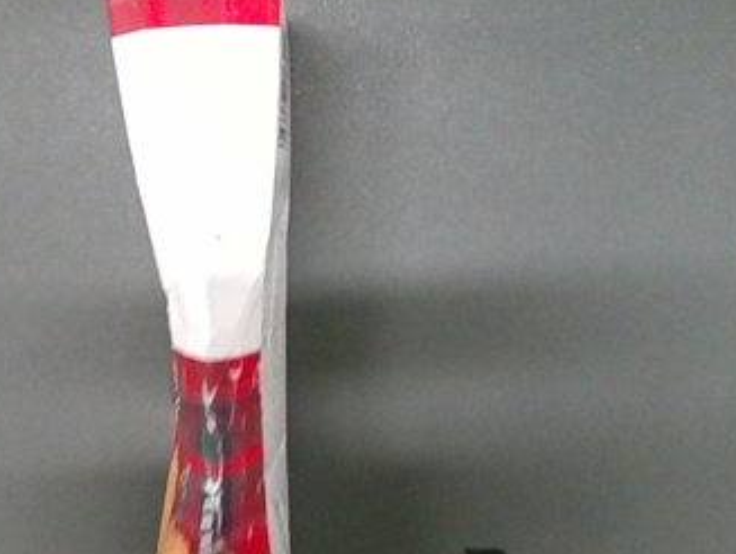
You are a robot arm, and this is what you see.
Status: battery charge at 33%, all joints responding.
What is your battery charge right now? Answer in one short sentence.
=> My battery charge is at 33%.
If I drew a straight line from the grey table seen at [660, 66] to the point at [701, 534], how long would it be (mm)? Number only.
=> 161
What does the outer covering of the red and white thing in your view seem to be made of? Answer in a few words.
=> Shiny plastic wrap
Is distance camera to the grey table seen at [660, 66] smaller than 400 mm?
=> Yes
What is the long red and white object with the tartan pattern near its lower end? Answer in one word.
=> Package
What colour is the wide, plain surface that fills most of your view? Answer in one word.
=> Grey
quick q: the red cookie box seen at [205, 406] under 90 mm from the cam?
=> No
